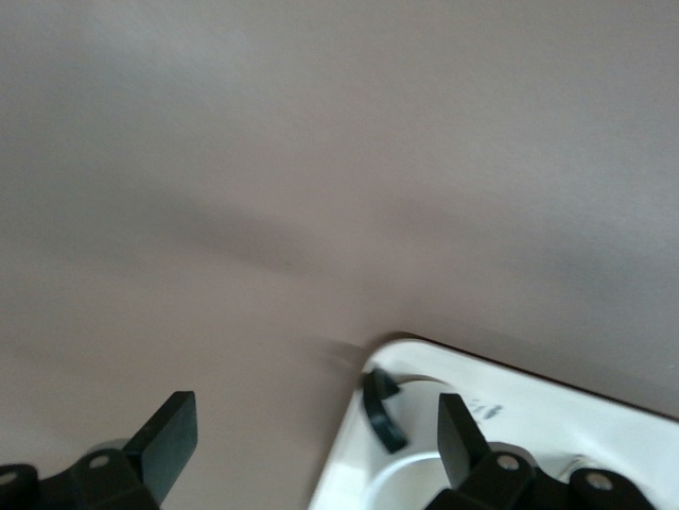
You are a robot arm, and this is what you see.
Which way should the end effector shift to line up with the black handle located at <380, 387>, left or right?
right
What advance is still needed to bring the fingertips level with the black handle located at <380, 387>, in millimetres?
109 mm
